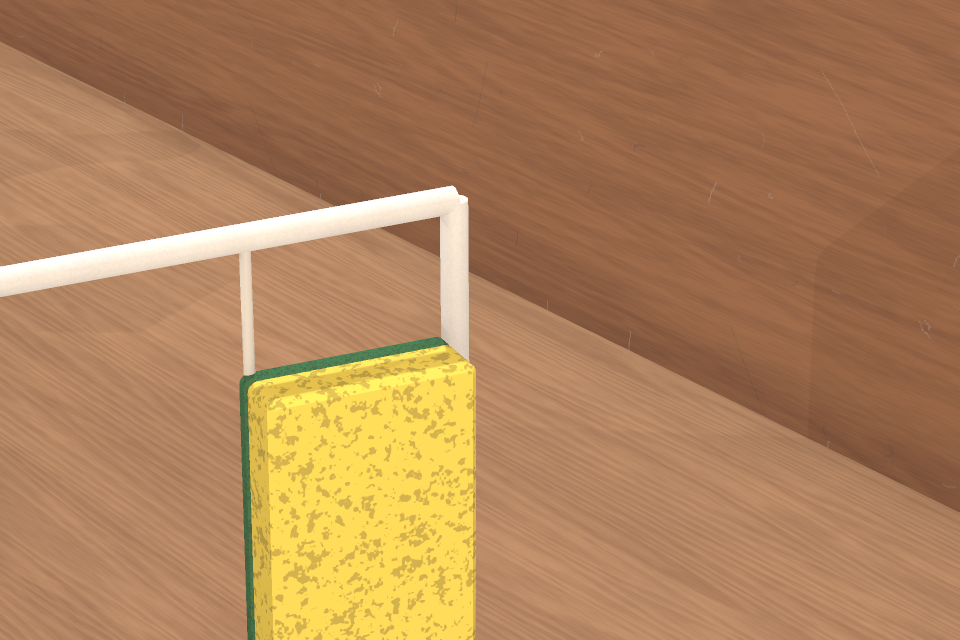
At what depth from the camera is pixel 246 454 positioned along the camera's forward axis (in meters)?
0.941

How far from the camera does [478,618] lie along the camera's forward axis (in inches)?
43.79

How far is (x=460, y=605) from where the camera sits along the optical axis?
3.190 ft

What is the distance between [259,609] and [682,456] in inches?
12.56

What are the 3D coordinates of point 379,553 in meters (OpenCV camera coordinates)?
(-0.031, 0.073, 0.951)

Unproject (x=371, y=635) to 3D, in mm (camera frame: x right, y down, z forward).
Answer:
(-34, 100, 961)

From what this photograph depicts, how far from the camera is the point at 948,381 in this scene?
3.850 feet

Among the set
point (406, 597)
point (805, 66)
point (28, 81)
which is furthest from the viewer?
point (28, 81)

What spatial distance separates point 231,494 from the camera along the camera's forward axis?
1205 millimetres

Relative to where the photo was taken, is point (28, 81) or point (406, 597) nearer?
point (406, 597)

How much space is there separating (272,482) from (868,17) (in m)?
0.354

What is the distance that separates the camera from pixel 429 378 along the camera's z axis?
93.6 centimetres

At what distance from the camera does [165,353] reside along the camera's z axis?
1329 millimetres

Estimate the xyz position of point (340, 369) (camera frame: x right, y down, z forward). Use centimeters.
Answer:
(-4.3, 1.5, 93.8)

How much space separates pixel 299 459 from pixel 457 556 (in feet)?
0.229

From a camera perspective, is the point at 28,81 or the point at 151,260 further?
the point at 28,81

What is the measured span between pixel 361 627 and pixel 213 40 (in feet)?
2.086

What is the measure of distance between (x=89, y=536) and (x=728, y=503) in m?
0.249

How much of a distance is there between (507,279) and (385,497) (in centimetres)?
45.3

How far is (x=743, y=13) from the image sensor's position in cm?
121.4

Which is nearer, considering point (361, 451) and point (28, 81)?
point (361, 451)

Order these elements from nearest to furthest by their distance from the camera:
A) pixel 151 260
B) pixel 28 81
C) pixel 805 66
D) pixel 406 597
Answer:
pixel 151 260 < pixel 406 597 < pixel 805 66 < pixel 28 81

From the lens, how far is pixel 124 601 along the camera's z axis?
3.692 ft
